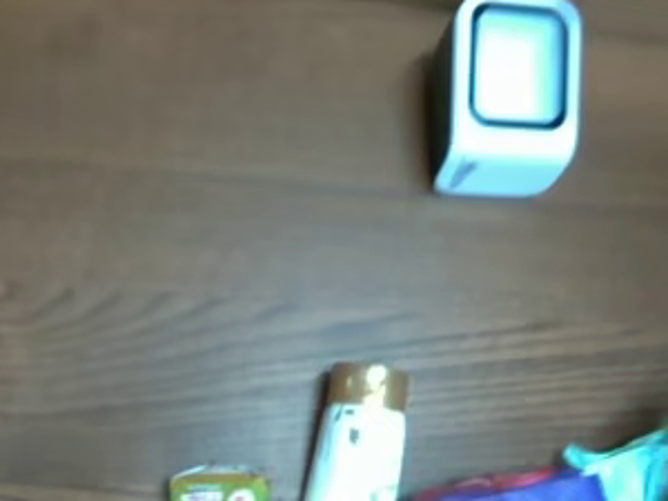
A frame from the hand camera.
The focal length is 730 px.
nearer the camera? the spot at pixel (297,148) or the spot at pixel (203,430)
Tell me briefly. Going with the spot at pixel (203,430).
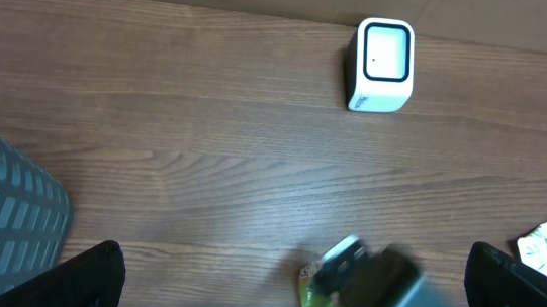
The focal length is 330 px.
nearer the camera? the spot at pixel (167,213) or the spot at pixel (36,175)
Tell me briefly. Going with the spot at pixel (36,175).
